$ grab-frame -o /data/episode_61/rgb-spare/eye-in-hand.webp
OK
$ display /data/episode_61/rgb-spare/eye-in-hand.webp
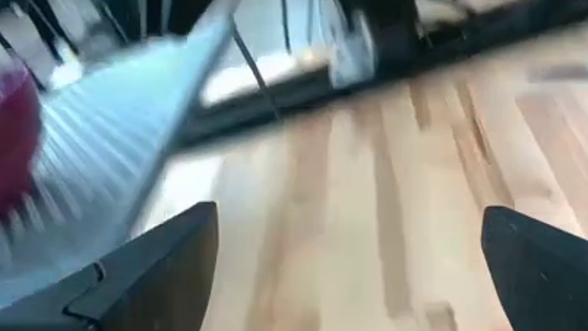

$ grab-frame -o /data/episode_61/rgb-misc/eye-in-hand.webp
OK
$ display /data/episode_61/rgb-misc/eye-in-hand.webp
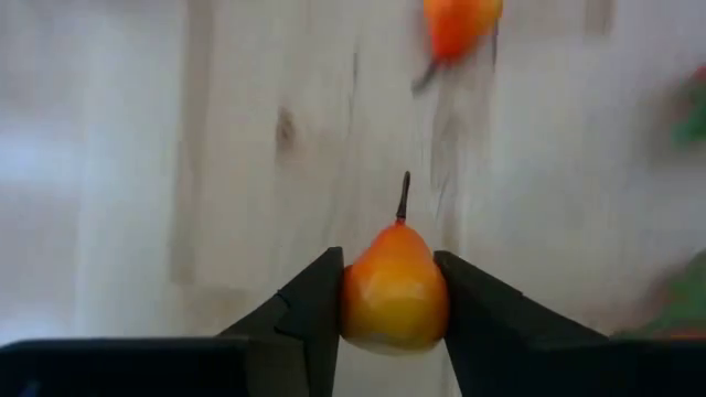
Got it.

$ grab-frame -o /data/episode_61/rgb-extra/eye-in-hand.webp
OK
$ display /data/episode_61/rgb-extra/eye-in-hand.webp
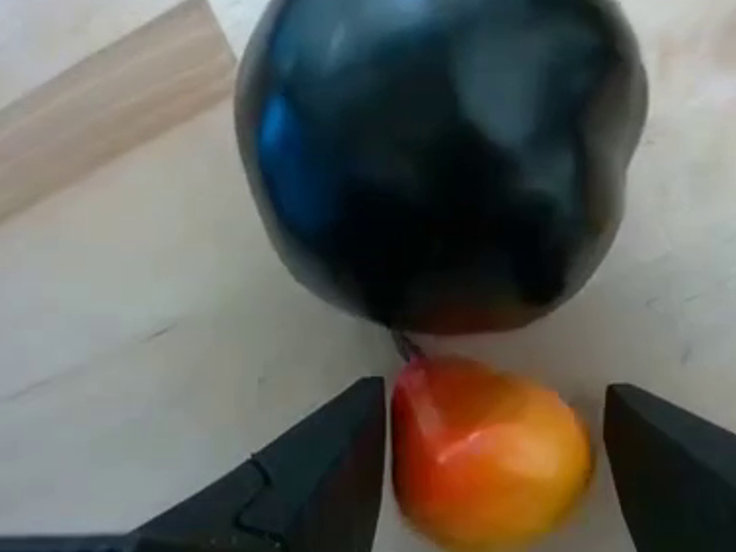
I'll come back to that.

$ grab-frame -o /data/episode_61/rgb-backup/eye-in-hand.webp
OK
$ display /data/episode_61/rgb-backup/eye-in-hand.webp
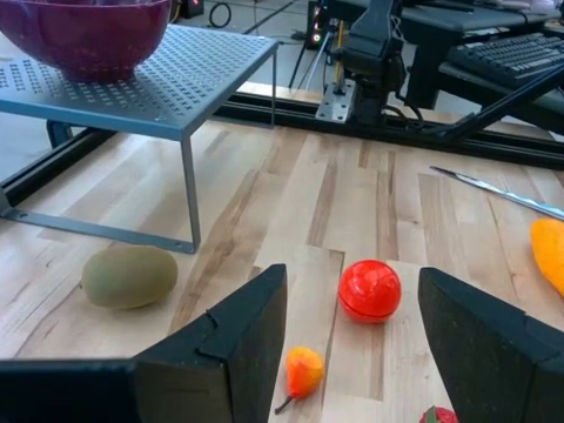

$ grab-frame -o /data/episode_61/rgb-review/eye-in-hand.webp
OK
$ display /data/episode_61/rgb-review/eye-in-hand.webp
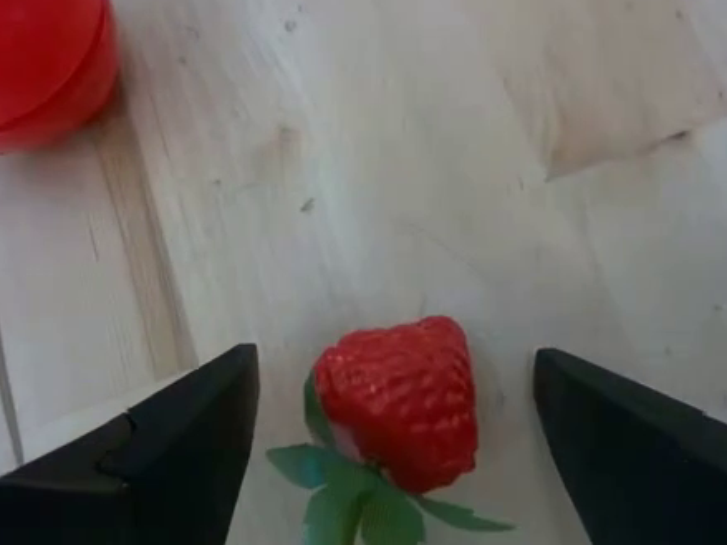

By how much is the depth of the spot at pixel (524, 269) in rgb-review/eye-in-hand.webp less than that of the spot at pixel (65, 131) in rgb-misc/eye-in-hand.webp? 41mm
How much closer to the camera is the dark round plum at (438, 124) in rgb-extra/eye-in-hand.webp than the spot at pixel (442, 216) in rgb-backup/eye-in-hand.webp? 386mm
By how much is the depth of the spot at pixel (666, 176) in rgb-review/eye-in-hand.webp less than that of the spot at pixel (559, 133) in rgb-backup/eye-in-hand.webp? 543mm
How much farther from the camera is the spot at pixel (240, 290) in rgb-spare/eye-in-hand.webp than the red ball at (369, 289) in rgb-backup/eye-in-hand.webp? 66mm
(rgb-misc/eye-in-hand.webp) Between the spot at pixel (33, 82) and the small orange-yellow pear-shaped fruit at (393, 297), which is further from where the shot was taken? The spot at pixel (33, 82)
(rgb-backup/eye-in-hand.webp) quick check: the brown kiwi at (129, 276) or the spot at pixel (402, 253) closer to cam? The brown kiwi at (129, 276)
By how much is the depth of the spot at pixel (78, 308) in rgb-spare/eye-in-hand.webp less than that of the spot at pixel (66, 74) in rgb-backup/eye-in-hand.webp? 304mm
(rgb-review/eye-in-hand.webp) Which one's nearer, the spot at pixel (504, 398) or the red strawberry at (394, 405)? The red strawberry at (394, 405)
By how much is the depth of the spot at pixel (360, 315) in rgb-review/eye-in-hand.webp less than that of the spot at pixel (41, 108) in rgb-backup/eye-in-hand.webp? 209mm
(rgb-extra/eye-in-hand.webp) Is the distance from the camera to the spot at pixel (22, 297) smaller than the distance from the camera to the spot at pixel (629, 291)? No
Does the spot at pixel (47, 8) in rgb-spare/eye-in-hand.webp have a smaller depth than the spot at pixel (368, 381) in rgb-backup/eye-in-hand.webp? No
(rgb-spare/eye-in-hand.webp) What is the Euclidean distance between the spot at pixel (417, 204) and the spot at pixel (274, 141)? Approximately 206mm
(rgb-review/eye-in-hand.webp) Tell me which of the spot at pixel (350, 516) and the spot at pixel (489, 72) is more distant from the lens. The spot at pixel (489, 72)
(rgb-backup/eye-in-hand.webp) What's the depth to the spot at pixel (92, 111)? Approximately 321mm
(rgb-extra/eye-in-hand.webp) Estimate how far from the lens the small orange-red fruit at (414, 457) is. Approximately 95mm
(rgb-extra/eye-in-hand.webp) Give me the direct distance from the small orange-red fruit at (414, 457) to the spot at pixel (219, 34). Approximately 89mm
